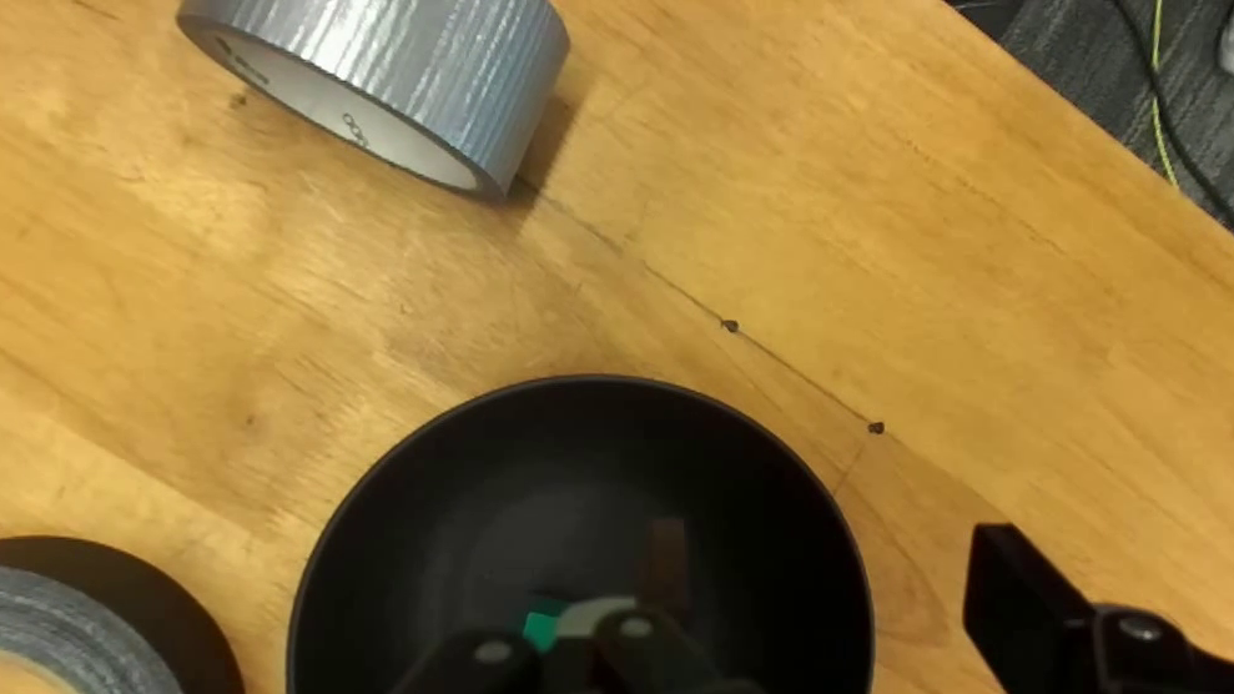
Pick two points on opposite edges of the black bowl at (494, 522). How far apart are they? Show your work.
Physical size ≈ 16.2 cm
Edges: (303, 577), (862, 569)
Size in the image = sqrt((862 - 303)^2 + (577 - 569)^2) = 559 px
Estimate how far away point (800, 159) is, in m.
0.33
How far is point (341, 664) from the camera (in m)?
0.27
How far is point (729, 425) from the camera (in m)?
0.27
